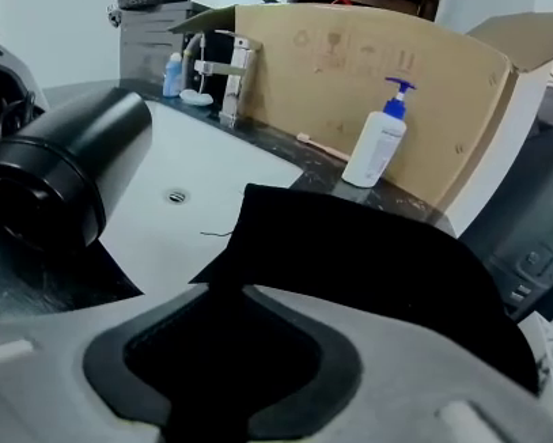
By my estimate, pixel (277, 52) is 32.3 centimeters from the camera.
Pixel (277, 52) and pixel (322, 69) sit about 9.8 centimeters from each other.
The camera's distance to pixel (59, 155) comes out to 6.7 centimeters.
